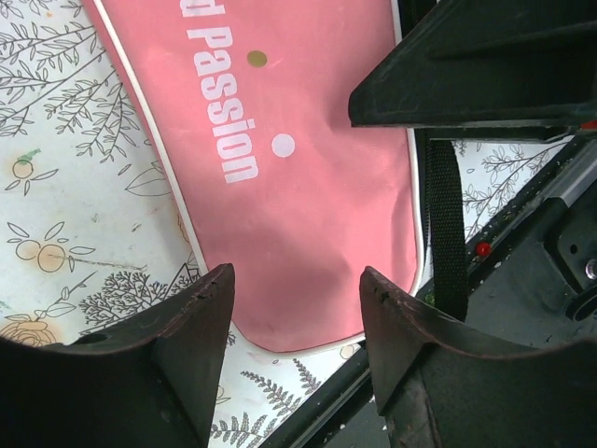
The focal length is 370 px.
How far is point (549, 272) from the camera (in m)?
0.237
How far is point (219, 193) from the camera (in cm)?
15.7
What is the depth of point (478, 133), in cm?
18.0
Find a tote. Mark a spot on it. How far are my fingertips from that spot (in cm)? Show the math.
Where the fingertips would meet: at (295, 274), depth ≈ 14.9 cm
Tote: at (291, 195), depth ≈ 15.9 cm
Forward = object depth − fingertip depth = 15.9 − 14.9 = 1.0 cm
Right of the fingertips ≈ -0.2 cm
Down from the fingertips ≈ -3.3 cm
Distance = √(forward² + right² + down²) = √(1.0² + (-0.2)² + (-3.3)²) = 3.5 cm
